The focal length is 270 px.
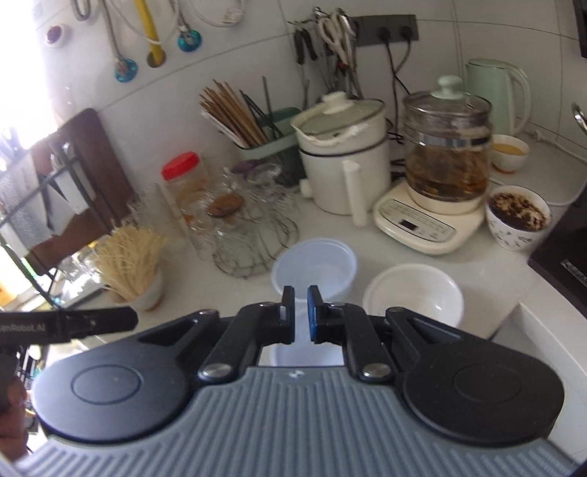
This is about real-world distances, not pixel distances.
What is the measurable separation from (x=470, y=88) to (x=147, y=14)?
30.18 inches

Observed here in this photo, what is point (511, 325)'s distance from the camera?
0.266m

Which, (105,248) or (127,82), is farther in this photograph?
(127,82)

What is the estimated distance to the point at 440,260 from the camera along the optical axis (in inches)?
14.75

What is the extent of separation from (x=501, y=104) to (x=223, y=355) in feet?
2.407

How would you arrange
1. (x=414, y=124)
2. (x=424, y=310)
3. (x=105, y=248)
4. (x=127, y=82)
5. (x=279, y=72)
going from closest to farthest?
1. (x=424, y=310)
2. (x=414, y=124)
3. (x=105, y=248)
4. (x=127, y=82)
5. (x=279, y=72)

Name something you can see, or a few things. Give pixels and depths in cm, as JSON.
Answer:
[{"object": "cutting board", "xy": [92, 165], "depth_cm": 46.9}]

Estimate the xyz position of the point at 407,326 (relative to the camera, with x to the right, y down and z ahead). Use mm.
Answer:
(34, 31, 76)

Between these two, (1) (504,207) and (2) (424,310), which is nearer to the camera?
(2) (424,310)

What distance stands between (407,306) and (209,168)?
0.472 meters

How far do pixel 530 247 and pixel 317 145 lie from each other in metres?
0.391

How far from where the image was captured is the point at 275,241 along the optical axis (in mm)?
500

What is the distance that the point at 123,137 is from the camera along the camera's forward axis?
0.514m

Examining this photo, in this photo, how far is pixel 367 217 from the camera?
49.7 cm

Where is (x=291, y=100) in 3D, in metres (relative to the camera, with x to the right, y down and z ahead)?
(-0.013, -0.308, 0.622)

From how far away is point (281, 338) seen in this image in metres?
0.098

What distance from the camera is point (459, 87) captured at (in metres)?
0.329

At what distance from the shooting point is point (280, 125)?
57.5 cm
